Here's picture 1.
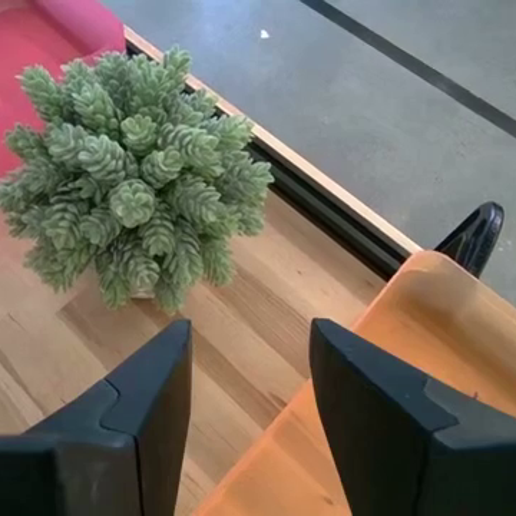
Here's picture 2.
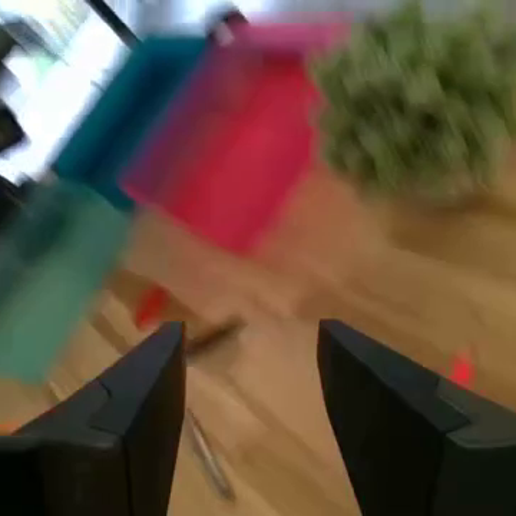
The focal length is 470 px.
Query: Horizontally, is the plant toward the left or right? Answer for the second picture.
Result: Right
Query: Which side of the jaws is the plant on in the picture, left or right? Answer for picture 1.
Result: Left
